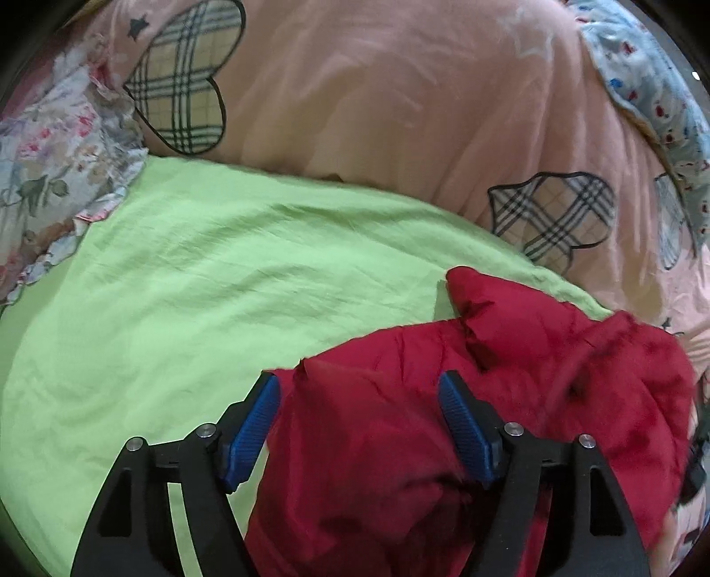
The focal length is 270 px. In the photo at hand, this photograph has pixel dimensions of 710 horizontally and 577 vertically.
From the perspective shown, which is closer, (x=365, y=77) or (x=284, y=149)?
(x=365, y=77)

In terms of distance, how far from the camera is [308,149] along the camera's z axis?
24.3 centimetres

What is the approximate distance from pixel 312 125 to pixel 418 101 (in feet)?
0.334

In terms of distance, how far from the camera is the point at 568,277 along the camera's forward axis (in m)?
0.251

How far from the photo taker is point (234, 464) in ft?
0.206

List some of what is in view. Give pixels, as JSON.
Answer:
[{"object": "floral cloth", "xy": [49, 178]}, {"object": "red puffer jacket", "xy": [510, 400]}, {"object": "light green sheet", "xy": [200, 289]}]

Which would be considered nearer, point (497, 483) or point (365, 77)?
point (497, 483)

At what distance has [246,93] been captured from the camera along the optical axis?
8.44 inches

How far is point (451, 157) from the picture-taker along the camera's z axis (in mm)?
213

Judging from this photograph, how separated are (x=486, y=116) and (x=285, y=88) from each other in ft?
0.614

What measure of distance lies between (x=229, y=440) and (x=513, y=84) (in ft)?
0.968

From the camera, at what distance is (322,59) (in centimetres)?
18.1

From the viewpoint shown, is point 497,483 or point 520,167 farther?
point 520,167

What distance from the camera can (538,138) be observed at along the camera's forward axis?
6.93 inches

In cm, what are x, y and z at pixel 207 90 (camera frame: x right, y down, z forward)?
(-16.7, -22.9, 21.5)

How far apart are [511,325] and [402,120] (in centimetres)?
18.7

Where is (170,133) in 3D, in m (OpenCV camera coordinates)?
(-0.243, -0.211, 0.258)

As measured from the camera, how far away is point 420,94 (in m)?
0.184
